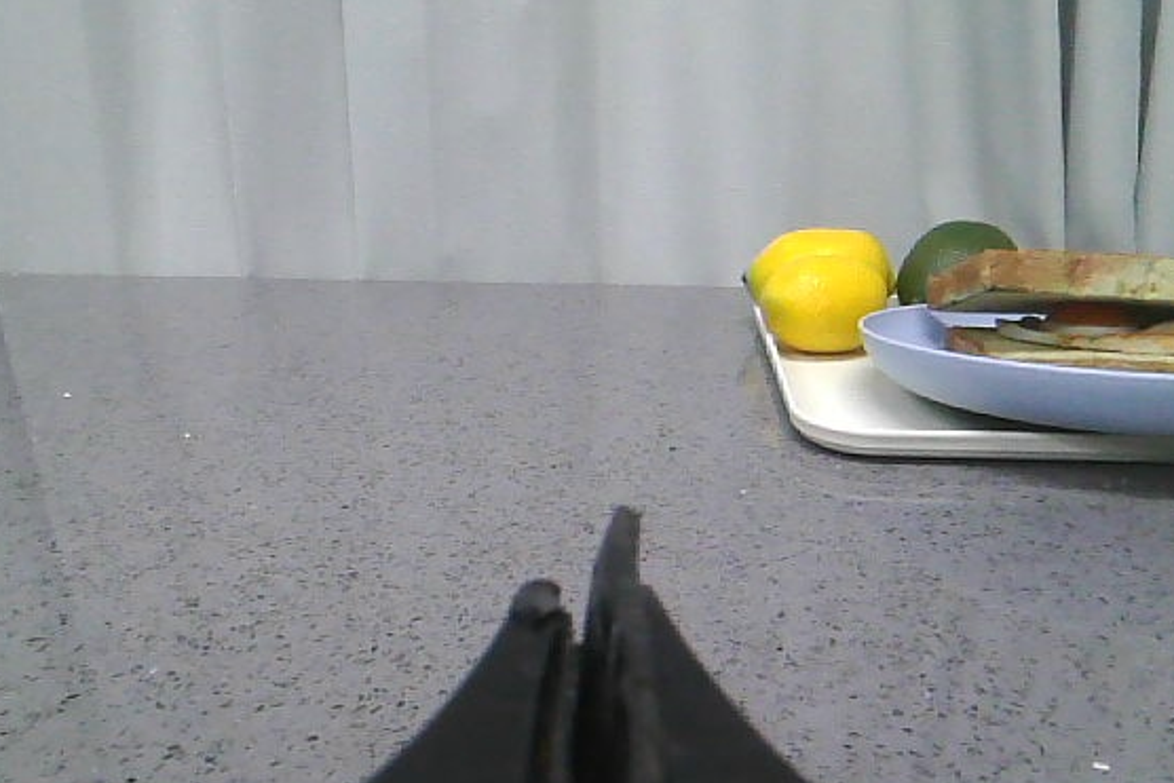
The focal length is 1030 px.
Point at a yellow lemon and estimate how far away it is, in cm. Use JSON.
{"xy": [822, 290], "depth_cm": 56.9}
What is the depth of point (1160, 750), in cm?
26.1
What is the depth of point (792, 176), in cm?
75.6
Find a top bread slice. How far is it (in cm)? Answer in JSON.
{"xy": [1101, 281], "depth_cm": 45.3}
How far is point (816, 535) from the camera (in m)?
0.377
